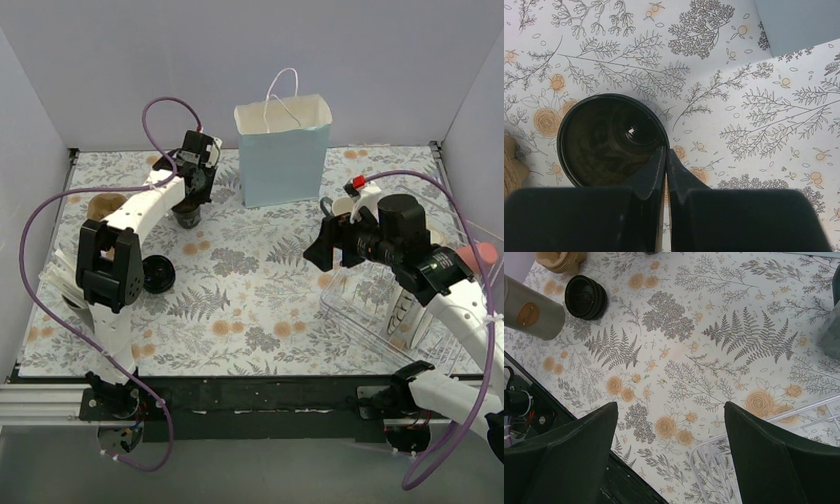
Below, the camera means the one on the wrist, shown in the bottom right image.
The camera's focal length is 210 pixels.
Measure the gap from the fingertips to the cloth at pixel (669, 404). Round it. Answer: around 25 cm
